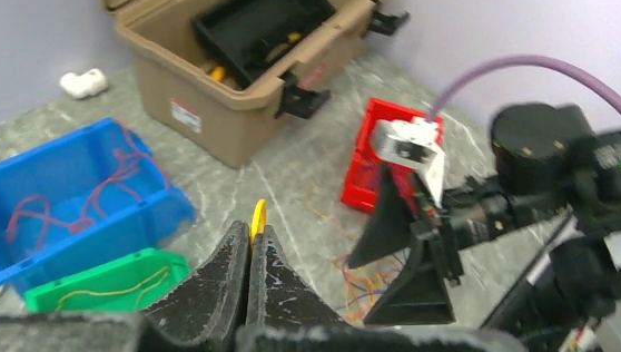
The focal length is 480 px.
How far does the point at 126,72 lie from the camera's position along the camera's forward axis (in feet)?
2.720

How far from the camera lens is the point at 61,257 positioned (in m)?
0.501

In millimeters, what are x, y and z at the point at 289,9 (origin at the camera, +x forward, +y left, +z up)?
(924, 41, 320)

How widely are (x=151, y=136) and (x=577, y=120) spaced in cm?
58.9

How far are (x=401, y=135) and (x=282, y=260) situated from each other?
307 mm

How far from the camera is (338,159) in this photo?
0.788 m

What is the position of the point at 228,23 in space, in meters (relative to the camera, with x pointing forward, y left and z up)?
(0.821, 0.142, 0.262)

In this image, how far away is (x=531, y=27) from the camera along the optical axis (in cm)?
79.4

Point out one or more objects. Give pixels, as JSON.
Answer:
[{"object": "yellow strand", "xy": [257, 209]}]

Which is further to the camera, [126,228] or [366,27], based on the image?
[366,27]

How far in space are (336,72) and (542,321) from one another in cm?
53.4

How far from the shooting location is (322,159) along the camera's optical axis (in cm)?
78.2

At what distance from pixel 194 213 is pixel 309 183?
195 mm

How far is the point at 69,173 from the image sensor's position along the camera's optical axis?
2.028 feet

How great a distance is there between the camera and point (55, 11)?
2.233 feet

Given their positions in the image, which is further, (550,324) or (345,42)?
(345,42)

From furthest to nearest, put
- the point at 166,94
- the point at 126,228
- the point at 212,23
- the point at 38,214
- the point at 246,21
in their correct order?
the point at 246,21
the point at 212,23
the point at 166,94
the point at 38,214
the point at 126,228

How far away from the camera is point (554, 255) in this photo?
1.979 ft
